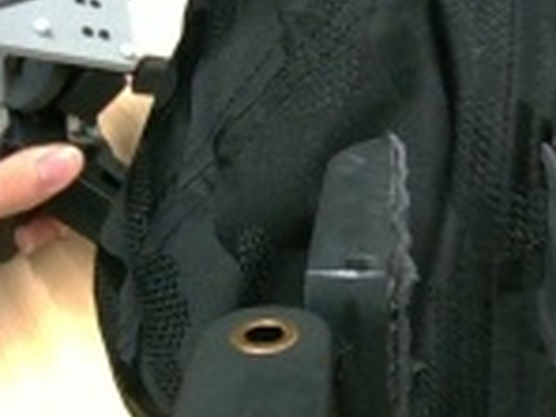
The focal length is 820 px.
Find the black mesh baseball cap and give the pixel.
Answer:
[494,133]

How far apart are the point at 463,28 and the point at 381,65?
0.050 feet

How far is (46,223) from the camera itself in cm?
42.4

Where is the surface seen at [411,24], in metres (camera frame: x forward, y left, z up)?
(0.135, -0.023, 0.031)

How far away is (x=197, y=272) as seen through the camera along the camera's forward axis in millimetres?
159

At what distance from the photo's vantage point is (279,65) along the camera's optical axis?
5.93 inches

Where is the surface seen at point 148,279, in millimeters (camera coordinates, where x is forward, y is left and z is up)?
(169, 25, -14)

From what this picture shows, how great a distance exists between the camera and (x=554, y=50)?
130 mm

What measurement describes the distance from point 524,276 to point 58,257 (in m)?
0.370

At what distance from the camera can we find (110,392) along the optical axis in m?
0.413

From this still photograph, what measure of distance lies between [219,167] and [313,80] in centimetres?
2.5

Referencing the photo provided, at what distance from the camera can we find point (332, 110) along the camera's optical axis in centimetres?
14.1

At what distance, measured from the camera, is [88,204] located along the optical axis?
0.384m

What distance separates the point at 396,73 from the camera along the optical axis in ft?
0.445
